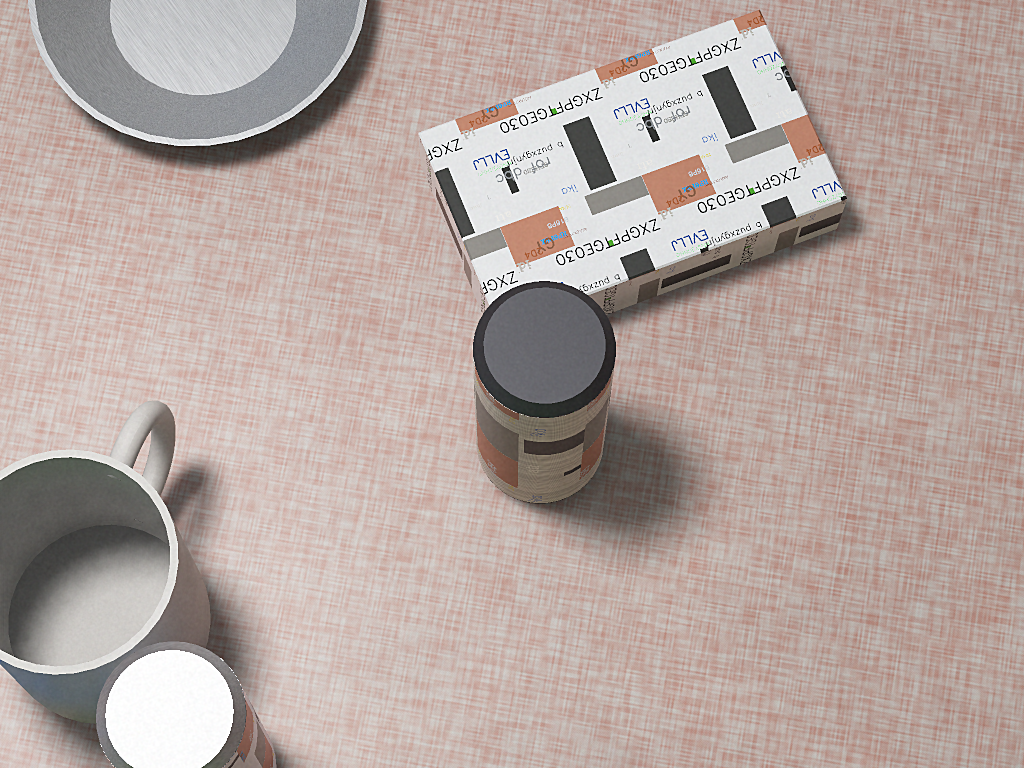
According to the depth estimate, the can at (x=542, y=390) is 931 mm from the camera.
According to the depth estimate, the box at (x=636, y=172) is 1061 mm from the camera.
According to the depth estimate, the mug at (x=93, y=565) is 1044 mm from the camera.
